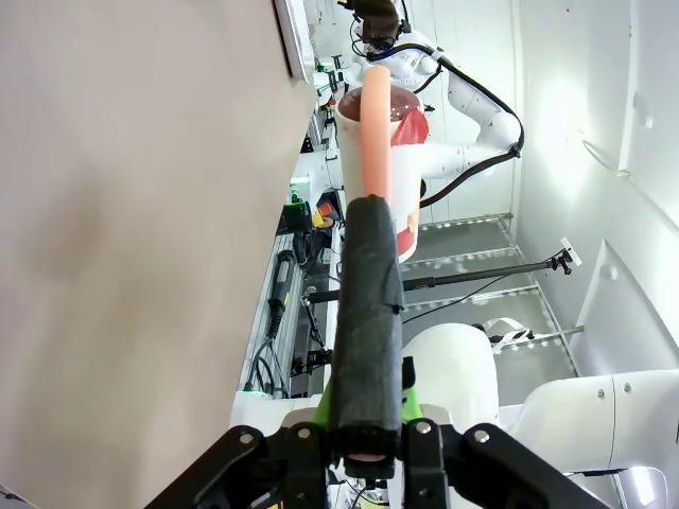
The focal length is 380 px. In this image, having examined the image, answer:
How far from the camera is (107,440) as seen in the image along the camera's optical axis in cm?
15.3

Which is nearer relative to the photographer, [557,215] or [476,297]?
[557,215]

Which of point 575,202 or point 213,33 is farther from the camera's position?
point 575,202

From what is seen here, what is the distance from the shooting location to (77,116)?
15.9 centimetres

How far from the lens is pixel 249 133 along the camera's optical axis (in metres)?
0.445

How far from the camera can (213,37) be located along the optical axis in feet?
1.147

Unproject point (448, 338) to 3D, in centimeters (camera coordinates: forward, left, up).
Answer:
(43.1, -12.7, -9.1)

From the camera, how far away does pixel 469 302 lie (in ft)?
11.769

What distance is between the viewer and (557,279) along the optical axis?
10.808 feet

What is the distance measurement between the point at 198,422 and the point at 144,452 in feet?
0.218

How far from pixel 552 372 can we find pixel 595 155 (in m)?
1.816

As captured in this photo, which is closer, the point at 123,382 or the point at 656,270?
the point at 123,382

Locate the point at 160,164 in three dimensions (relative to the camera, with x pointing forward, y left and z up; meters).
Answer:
(0.245, 0.126, 0.067)

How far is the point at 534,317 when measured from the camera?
10.821 feet

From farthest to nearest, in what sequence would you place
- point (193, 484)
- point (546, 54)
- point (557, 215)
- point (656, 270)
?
point (557, 215) → point (546, 54) → point (656, 270) → point (193, 484)

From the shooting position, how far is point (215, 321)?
30.1cm

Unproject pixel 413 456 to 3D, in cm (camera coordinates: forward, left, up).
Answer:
(8.6, -1.8, -4.9)

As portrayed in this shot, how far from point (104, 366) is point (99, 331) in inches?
0.71

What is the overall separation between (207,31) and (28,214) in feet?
0.984

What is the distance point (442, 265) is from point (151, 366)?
4.059 meters

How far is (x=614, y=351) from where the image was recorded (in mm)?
2364

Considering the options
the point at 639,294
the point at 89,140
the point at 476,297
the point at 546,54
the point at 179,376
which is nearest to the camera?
the point at 89,140

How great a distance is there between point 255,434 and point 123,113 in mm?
207
